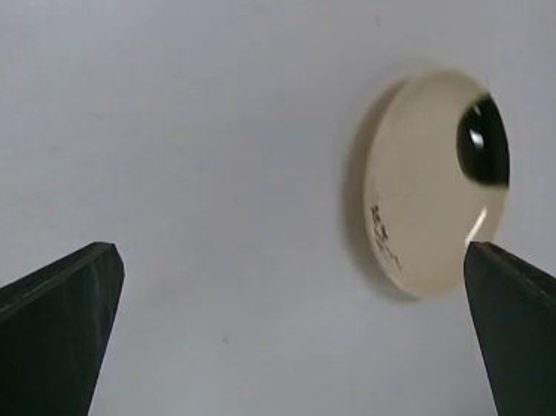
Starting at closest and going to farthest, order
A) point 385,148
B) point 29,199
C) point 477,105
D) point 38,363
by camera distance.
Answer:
point 38,363
point 29,199
point 385,148
point 477,105

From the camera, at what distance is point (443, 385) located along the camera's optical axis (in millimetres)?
429

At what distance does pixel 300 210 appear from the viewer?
32.2cm

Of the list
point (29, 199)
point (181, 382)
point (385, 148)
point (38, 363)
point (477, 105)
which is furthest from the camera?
point (477, 105)

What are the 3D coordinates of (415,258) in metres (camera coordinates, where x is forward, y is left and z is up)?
(0.382, -0.091, -0.033)

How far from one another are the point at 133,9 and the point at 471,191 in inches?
10.62

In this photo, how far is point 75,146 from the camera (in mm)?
244

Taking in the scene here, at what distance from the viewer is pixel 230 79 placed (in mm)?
284

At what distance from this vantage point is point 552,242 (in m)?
0.510

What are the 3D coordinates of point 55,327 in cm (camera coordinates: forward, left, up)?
(11.8, 4.4, -2.3)

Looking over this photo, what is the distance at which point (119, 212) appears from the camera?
0.259 m

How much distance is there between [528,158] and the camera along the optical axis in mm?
467

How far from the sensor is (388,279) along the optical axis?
37.6 cm

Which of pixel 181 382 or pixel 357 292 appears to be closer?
pixel 181 382

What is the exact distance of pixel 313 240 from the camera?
331 millimetres

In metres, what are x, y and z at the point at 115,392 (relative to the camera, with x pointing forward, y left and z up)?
(0.269, 0.073, -0.083)

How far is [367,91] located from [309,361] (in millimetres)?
162

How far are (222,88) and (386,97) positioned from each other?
11.7 centimetres

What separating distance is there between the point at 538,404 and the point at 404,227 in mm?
275

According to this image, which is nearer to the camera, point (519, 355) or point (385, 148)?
point (519, 355)

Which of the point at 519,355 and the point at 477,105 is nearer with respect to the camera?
the point at 519,355

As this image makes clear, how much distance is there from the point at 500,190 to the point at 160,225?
26.5 cm

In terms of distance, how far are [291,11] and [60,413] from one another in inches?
9.25
